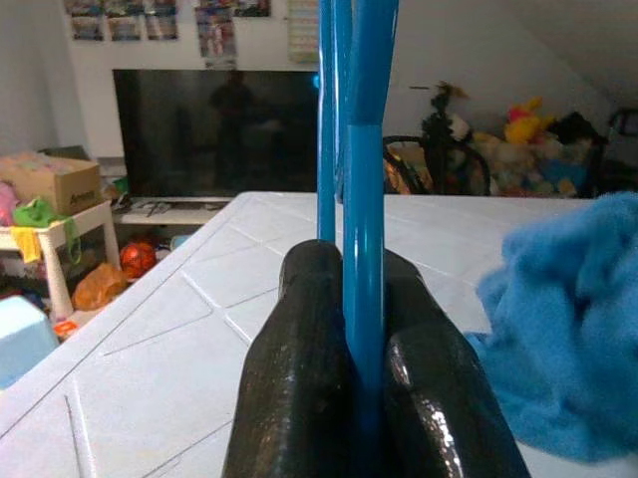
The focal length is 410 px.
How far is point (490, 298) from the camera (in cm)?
27.3
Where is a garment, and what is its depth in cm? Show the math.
Position in the image: (559, 353)
Endpoints: (552, 219), (552, 452)
Span in pixels = 452 - 219 = 233 px
Real span ≈ 13.1 cm
Distance from the camera = focal length · real span / span in pixels = 410 · 13.1 / 233 = 23.1 cm
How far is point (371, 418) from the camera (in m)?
0.062
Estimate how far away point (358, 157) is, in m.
0.067
